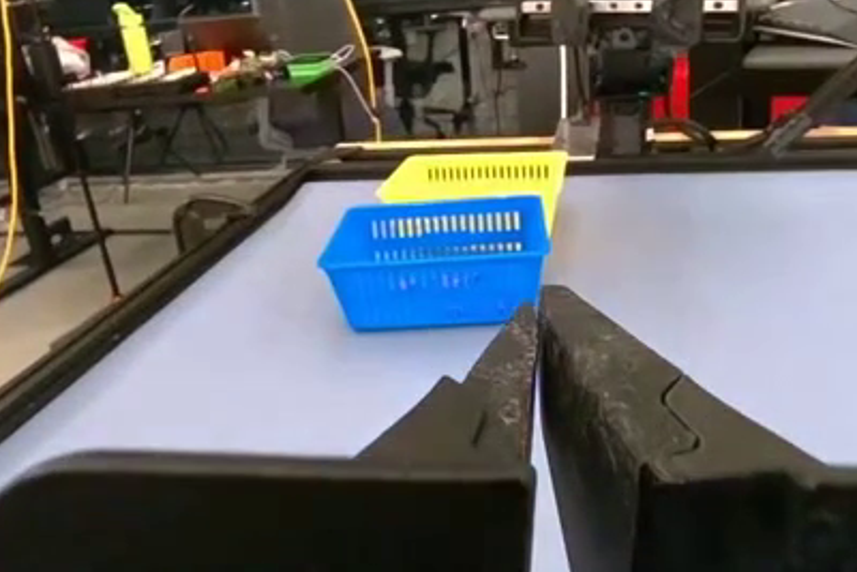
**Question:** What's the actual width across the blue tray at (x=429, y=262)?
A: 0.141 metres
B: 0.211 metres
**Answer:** A: 0.141 metres

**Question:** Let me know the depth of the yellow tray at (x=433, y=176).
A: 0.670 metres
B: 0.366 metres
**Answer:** A: 0.670 metres

